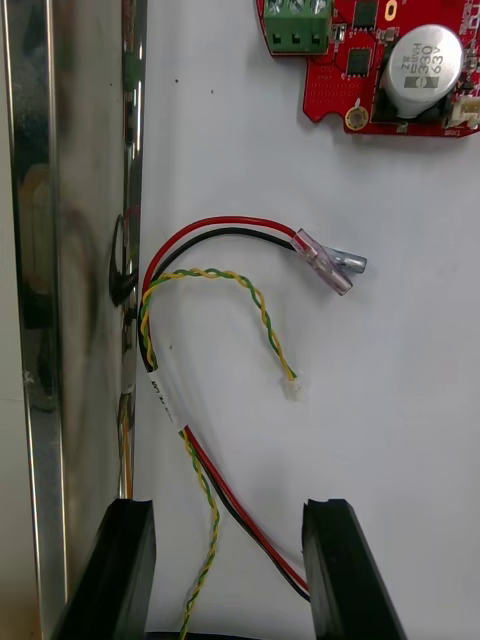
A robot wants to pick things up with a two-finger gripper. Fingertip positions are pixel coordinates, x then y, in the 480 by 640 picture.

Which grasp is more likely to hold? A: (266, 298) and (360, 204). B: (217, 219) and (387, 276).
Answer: A

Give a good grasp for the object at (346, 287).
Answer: [[274, 285], [345, 213]]

